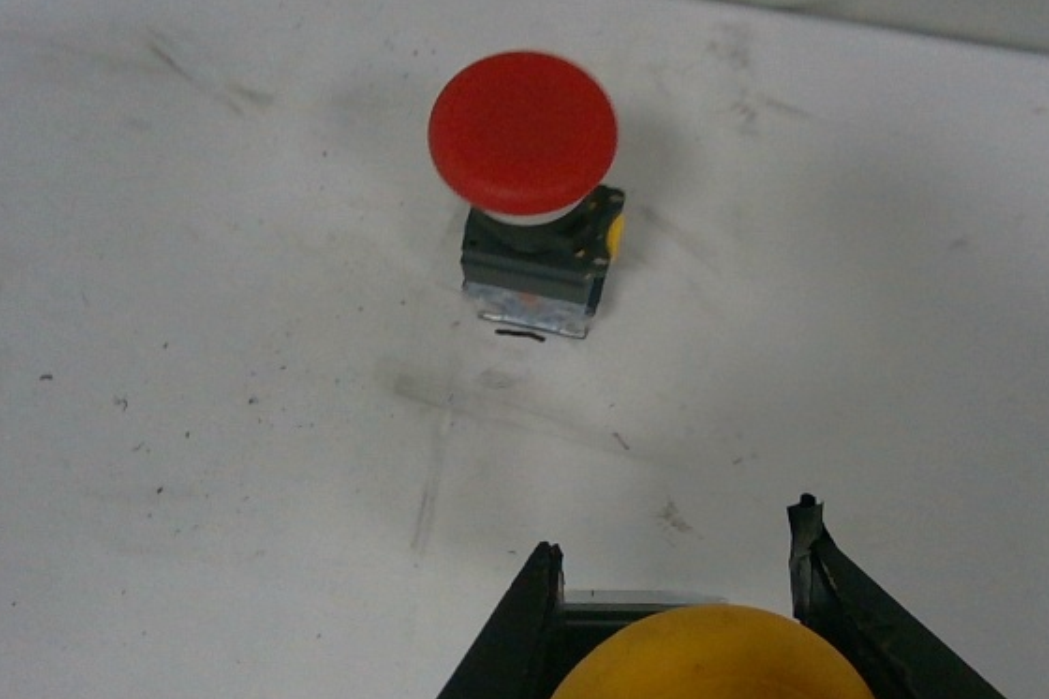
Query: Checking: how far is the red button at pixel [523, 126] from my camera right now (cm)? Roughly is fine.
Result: 15 centimeters, roughly.
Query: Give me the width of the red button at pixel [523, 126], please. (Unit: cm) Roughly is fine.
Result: It's about 4 centimeters across.
